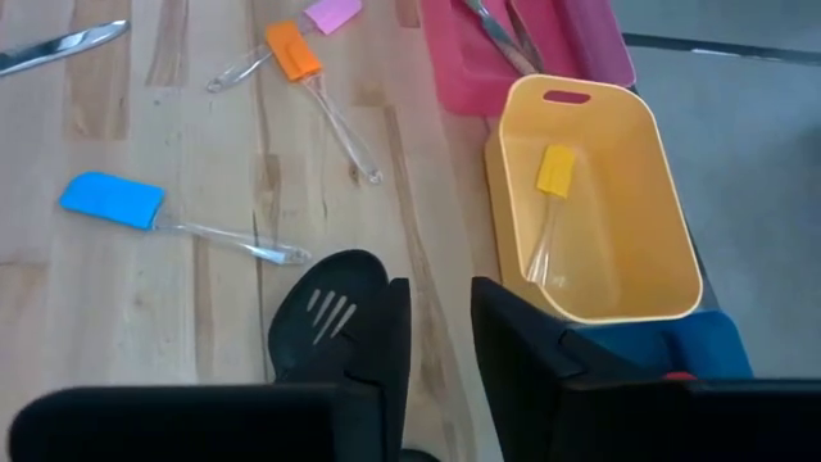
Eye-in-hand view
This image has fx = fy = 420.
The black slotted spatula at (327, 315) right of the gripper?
No
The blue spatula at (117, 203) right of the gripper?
No
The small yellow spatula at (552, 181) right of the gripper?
Yes
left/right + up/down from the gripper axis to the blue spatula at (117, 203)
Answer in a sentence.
Go 21.7 cm left and 3.1 cm down.
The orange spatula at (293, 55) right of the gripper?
No
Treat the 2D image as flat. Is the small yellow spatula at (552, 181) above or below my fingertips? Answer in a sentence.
The small yellow spatula at (552, 181) appears above the fingertips in the 2D image.
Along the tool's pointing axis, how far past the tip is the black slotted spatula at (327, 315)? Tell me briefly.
About 17.0 cm.
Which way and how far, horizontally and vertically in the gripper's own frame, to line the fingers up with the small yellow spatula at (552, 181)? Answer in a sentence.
Go 12.8 cm right and 4.3 cm down.
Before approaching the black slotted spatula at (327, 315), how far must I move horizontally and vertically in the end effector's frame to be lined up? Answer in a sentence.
It's 7.0 cm left and 11.2 cm down.
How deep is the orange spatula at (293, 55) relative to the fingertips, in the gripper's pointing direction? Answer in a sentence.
I'd say 30.7 cm.
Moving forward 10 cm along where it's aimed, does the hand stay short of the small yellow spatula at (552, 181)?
Yes
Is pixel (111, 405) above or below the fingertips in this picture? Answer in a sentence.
Pixel (111, 405) appears below the fingertips in the picture.
